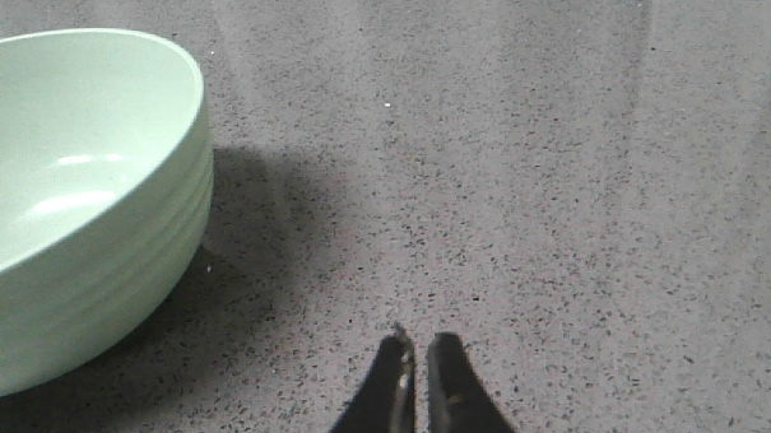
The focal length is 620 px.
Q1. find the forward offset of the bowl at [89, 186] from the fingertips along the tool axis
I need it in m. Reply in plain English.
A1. Along where the gripper points, the separation between its tips and the bowl at [89, 186] is 0.229 metres.

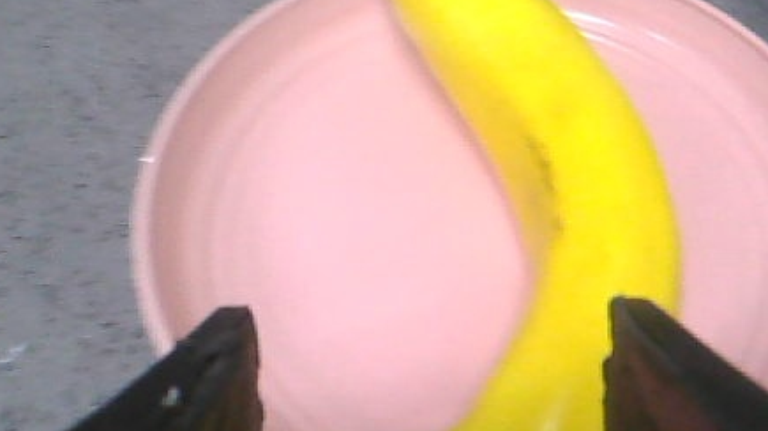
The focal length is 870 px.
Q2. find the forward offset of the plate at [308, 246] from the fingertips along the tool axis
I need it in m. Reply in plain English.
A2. Along where the gripper points, the separation between its tips and the plate at [308, 246] is 0.131 metres.

